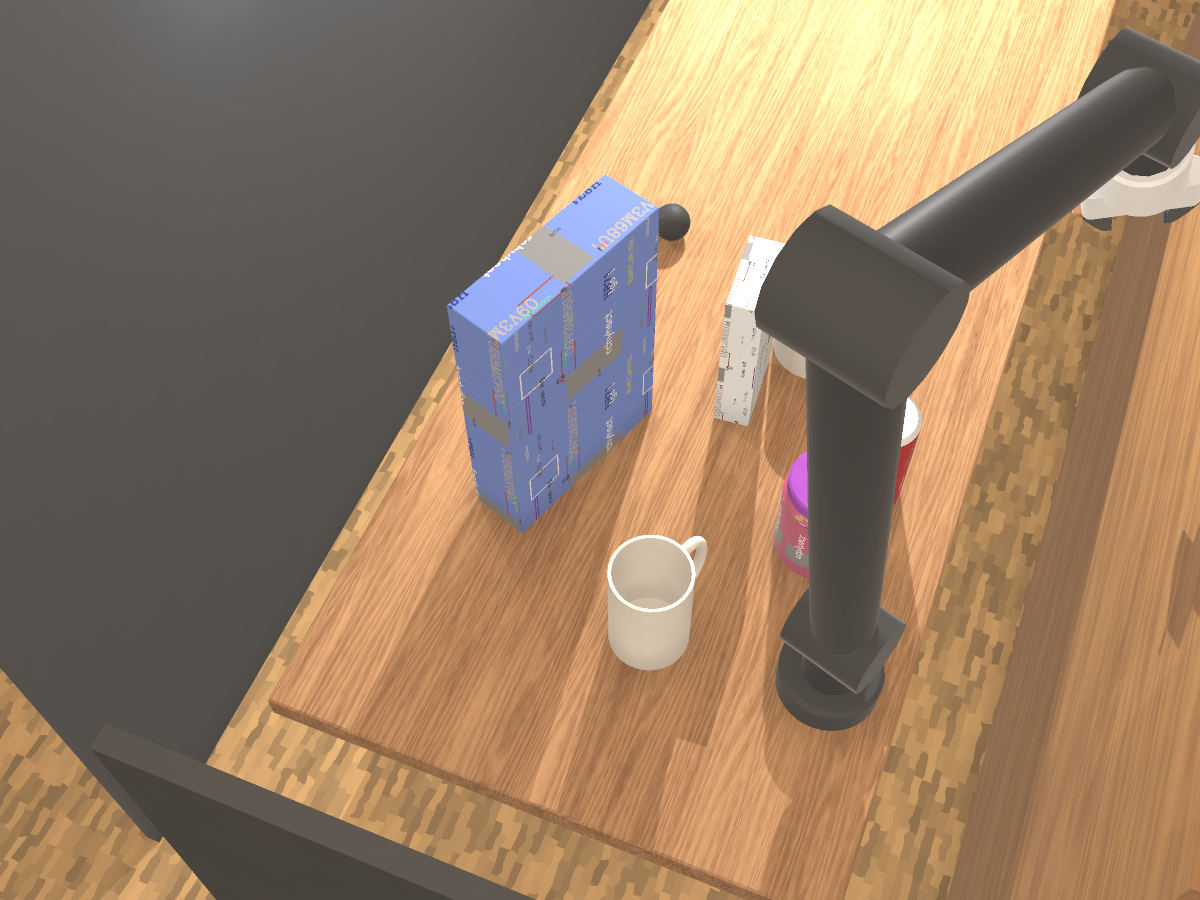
The ball @ column 673, row 222 appears at a camera distance of 4.8 feet.
In camera coordinates, pixel column 539, row 440 has a depth of 4.0 feet.
Along the camera's viewing axis, the mug @ column 652, row 586 is 4.1 feet out.
The distance between the lens and pixel column 478, row 407 is 3.9 feet.
Relative to the camera, pixel column 164, row 745 sits at a depth of 6.0 feet.
Comparing pixel column 1000, row 50 with the box @ column 744, row 337, the object at greater depth is pixel column 1000, row 50.
